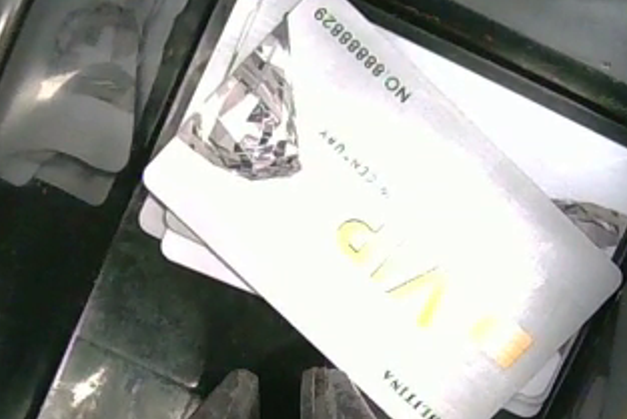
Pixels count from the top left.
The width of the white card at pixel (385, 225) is 2.1 in.
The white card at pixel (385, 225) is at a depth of 6.2 in.
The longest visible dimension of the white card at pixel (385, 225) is 3.3 in.
